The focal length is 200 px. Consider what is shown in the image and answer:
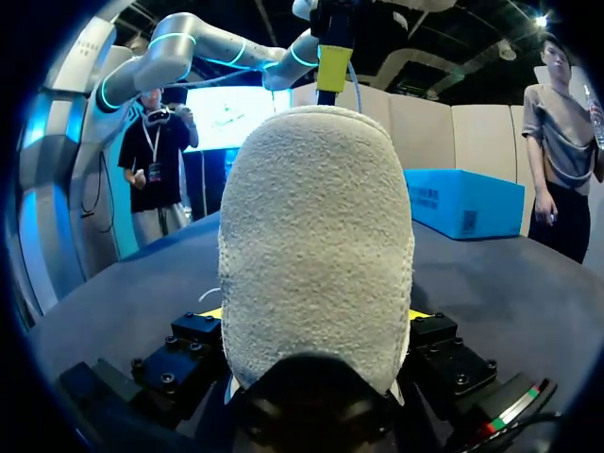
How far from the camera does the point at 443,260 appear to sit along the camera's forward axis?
249 mm

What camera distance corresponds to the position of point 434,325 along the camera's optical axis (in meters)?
0.069

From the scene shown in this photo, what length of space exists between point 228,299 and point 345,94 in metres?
2.020

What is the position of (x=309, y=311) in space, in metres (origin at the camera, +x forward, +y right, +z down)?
(0.051, -0.002, 0.022)

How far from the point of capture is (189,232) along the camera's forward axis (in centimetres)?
40.5

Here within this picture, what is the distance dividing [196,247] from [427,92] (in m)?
5.878

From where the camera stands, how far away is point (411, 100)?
1.639 meters

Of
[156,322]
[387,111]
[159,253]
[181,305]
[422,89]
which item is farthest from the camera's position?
[422,89]

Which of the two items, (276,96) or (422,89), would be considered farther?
(422,89)

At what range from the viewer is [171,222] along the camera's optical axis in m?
1.034

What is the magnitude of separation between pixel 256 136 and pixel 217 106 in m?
1.930

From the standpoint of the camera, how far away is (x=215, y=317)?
0.286ft

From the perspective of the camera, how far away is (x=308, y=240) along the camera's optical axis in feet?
0.181

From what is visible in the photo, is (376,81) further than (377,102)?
Yes

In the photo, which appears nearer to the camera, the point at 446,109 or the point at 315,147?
the point at 315,147

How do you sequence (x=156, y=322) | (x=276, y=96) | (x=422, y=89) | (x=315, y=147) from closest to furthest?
(x=315, y=147)
(x=156, y=322)
(x=276, y=96)
(x=422, y=89)

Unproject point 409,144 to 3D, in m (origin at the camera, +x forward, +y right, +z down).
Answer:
(1.779, 0.988, -0.920)

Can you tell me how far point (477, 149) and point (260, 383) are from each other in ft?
7.951

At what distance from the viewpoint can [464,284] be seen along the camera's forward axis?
17.8 cm

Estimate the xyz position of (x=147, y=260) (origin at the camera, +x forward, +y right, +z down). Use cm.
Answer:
(24.5, -28.3, 4.7)

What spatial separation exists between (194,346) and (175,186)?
1.291 m

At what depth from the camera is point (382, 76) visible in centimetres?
376.0

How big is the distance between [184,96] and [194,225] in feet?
5.840
